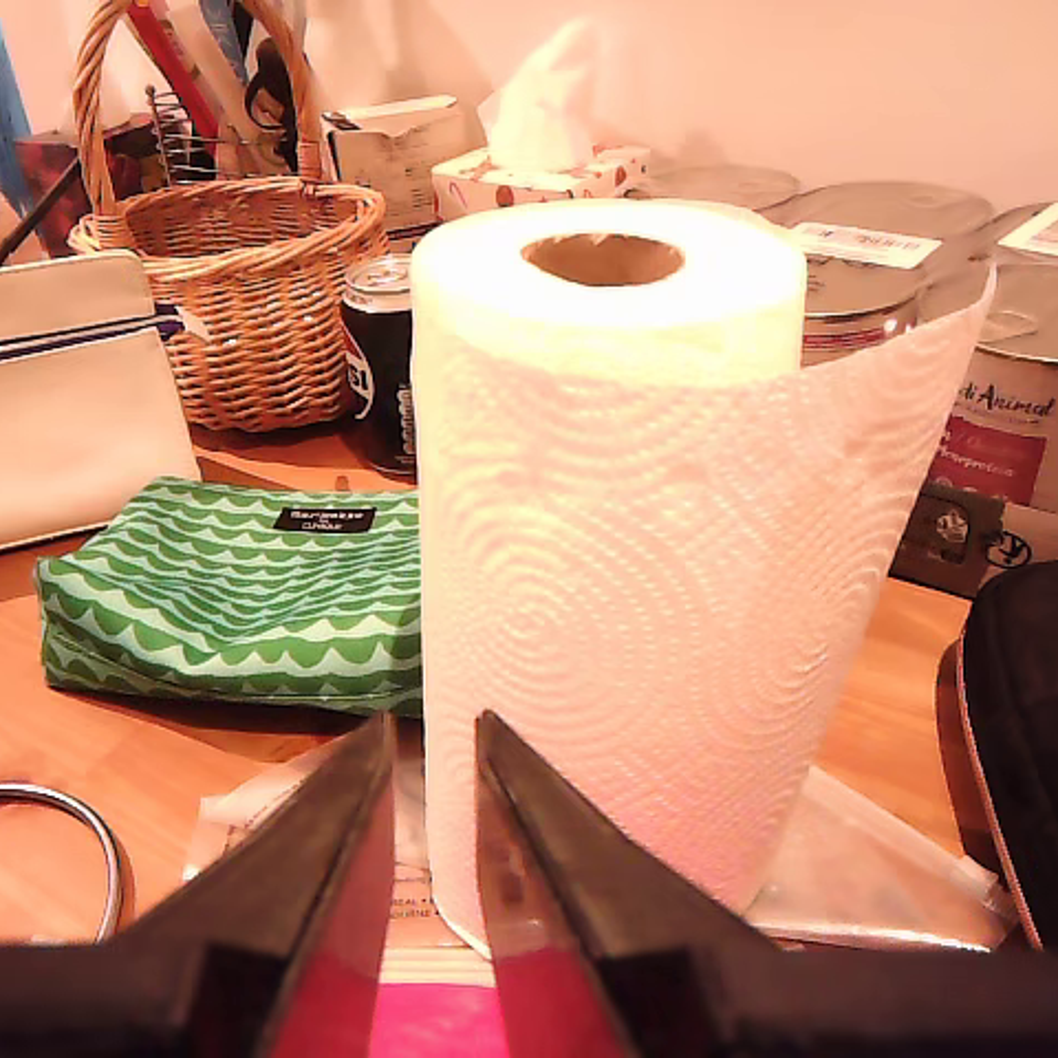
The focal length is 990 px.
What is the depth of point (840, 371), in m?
0.187
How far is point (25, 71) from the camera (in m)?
0.926
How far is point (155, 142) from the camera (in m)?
0.909
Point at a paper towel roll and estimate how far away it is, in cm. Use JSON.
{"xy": [664, 508], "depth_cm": 20.0}
